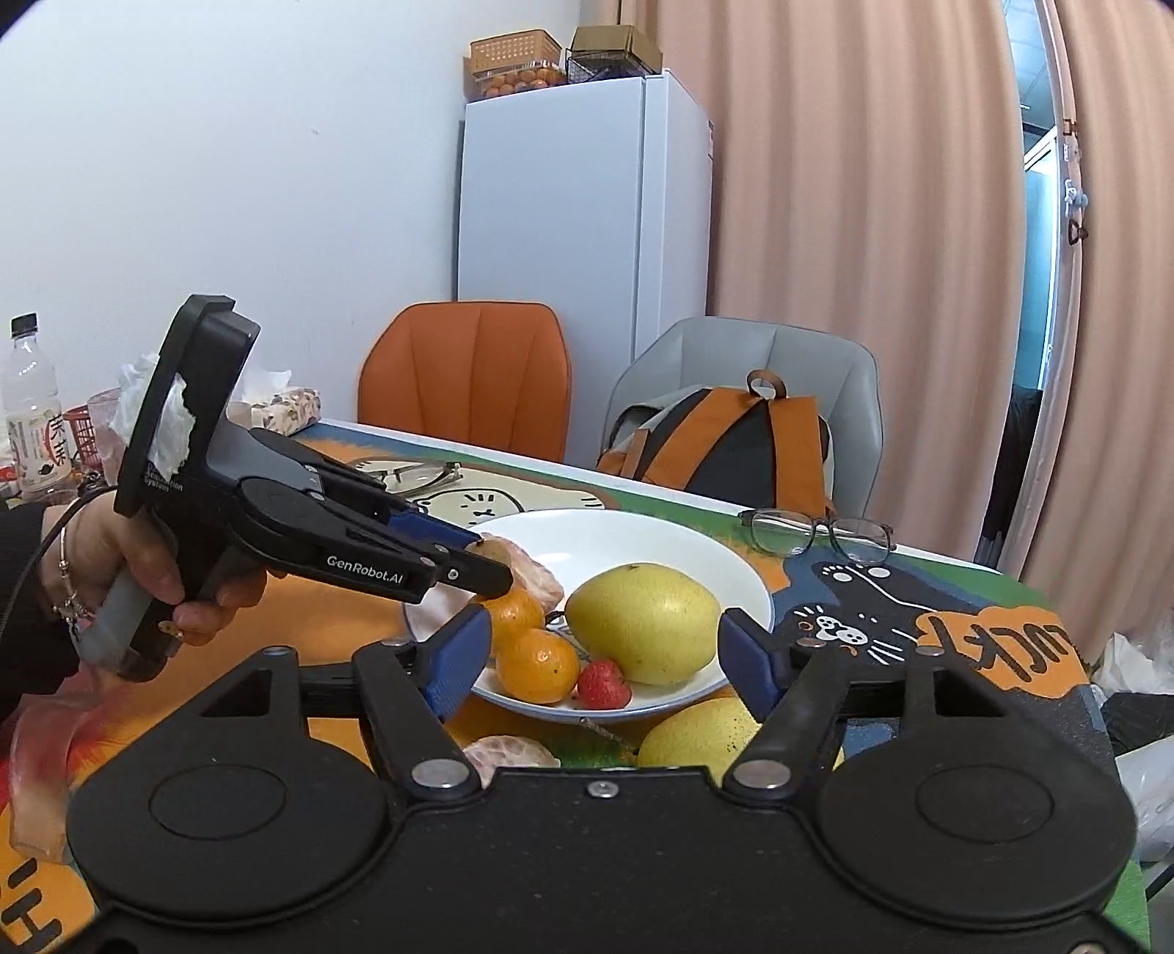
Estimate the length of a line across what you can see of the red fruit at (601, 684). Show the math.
Real size: about 2.2 cm
Opposite edges: (577, 686), (625, 683)
Size in pixels = sqrt((625 - 577)^2 + (686 - 683)^2) = 48 px
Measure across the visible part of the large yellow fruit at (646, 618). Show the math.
Real size: about 5.5 cm
Opposite edges: (618, 664), (676, 570)
Size in pixels = sqrt((676 - 618)^2 + (664 - 570)^2) = 110 px
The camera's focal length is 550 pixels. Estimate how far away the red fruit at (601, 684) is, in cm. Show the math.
Depth = focal length * real size / size in pixels = 550 * 2.2 / 48 = 25.2 cm
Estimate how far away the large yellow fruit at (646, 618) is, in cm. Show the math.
Depth = focal length * real size / size in pixels = 550 * 5.5 / 110 = 27.5 cm
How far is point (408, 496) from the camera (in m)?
0.50
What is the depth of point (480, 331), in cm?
118.8
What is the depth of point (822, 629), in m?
0.33
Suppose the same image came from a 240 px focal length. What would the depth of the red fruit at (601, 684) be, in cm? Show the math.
Depth = focal length * real size / size in pixels = 240 * 2.2 / 48 = 11.0 cm
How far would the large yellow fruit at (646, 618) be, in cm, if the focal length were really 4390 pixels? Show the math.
Depth = focal length * real size / size in pixels = 4390 * 5.5 / 110 = 219.5 cm
